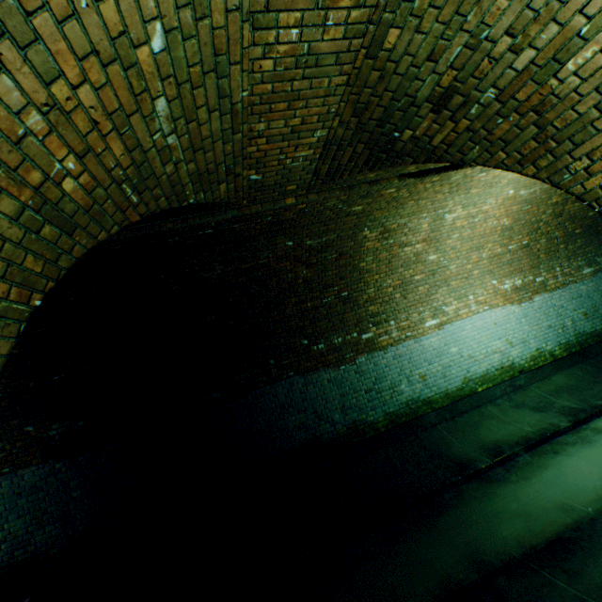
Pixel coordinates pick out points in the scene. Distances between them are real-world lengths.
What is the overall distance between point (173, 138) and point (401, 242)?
202 inches

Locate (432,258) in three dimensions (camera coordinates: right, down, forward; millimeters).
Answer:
(2978, -971, 6832)

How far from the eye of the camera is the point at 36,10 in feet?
3.67

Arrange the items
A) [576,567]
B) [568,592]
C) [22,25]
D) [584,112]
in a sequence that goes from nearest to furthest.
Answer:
[22,25] → [584,112] → [568,592] → [576,567]

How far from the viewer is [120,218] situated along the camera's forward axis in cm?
227

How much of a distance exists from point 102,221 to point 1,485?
583 centimetres

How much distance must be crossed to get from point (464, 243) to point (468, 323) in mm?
1885

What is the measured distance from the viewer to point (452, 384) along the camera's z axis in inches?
268

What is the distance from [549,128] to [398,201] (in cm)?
274

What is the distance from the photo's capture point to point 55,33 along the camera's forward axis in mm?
1214

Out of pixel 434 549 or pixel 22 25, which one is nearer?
pixel 22 25

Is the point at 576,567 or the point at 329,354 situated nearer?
the point at 576,567

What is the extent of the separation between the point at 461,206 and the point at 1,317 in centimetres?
703

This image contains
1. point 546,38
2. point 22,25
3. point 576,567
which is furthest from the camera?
point 576,567

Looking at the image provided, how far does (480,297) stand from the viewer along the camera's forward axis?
7.31 meters

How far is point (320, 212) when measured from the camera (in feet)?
14.8

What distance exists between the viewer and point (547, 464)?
476cm

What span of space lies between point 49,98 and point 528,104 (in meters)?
3.11

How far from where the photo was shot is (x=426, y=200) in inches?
223

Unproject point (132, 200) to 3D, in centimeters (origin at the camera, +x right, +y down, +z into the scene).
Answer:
(-127, -76, 227)

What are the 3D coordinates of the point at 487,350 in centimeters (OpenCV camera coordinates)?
(442, 117, 712)

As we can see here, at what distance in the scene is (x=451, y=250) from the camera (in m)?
6.93
